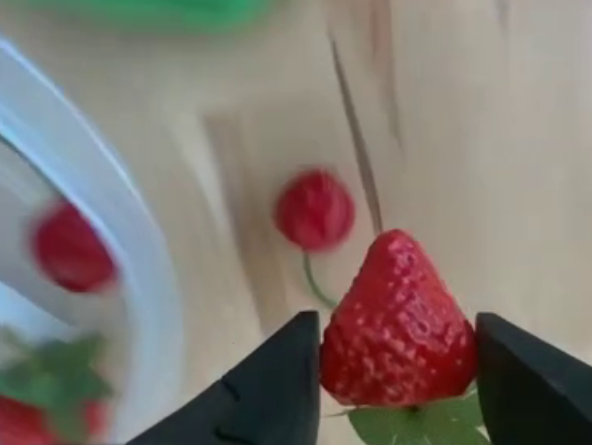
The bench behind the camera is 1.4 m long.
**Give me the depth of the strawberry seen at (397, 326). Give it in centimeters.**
Around 9.3 cm.

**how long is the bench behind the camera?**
It's 1.4 m long.

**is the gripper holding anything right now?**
Yes, it's got a strawberry between its jaws.

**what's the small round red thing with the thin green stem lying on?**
on the wooden surface

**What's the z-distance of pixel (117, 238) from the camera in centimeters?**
The camera is 16.7 cm from pixel (117, 238).

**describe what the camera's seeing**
A dark gripper holds a strawberry over a wooden surface, with a small round red fruit nearby and a white dish with more red fruit at the left.

